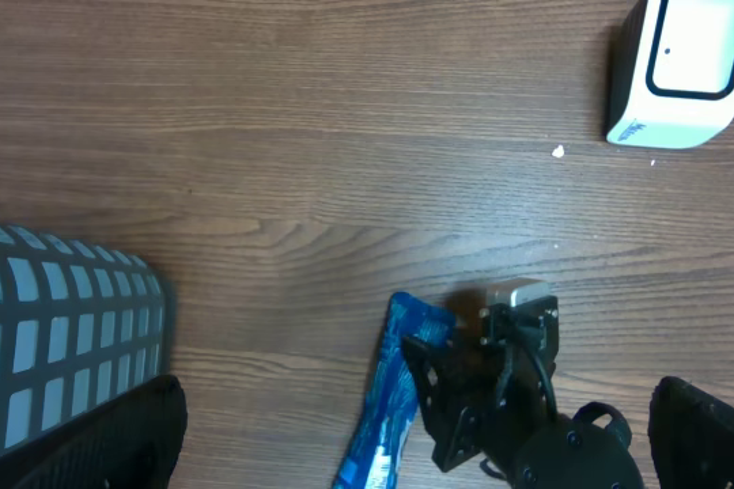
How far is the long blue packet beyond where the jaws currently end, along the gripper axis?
About 24.3 centimeters
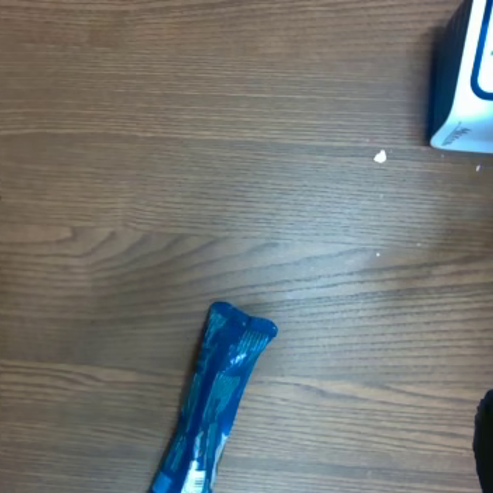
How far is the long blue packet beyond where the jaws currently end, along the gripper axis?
About 23.8 centimeters
